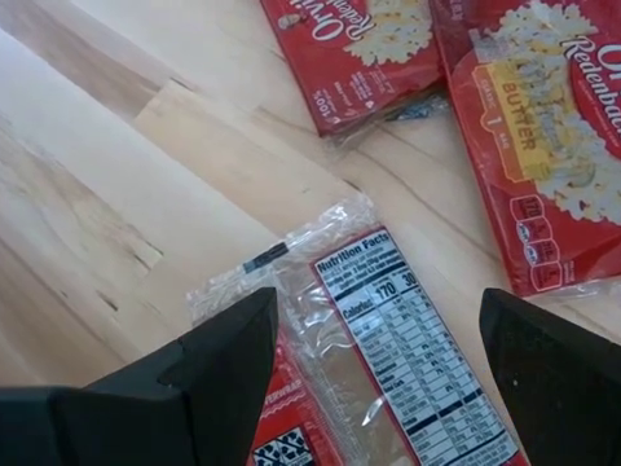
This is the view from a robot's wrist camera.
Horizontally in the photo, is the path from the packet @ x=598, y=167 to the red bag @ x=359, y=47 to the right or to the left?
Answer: Left.
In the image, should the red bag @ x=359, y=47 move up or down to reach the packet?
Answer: Down.
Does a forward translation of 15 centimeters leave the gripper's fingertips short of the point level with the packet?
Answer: No.
